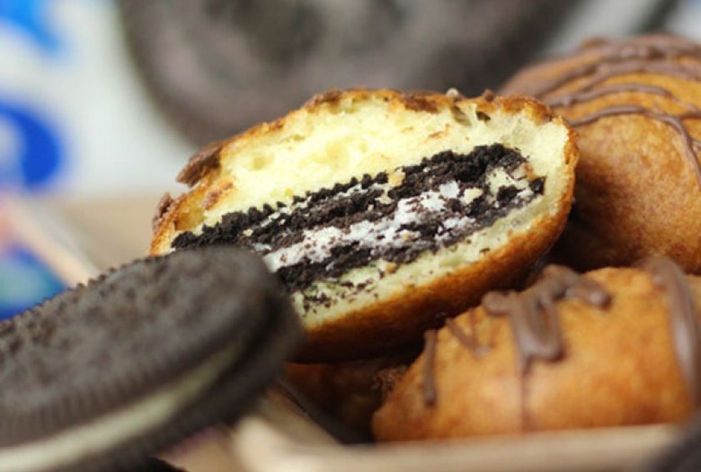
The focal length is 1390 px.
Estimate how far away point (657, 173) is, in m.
0.169
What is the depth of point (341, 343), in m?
0.162
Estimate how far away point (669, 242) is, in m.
0.169
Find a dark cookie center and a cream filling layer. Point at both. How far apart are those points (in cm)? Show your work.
Dark cookie center: pixel (380, 214), depth ≈ 16.3 cm
Cream filling layer: pixel (394, 222), depth ≈ 16.3 cm
Difference across the image ≈ 0.2 cm
Depth difference = 16.3 - 16.3 = 0.0 cm
Distance = √(difference across the image² + depth difference²) = √(0.2² + 0.0²) = 0.2 cm
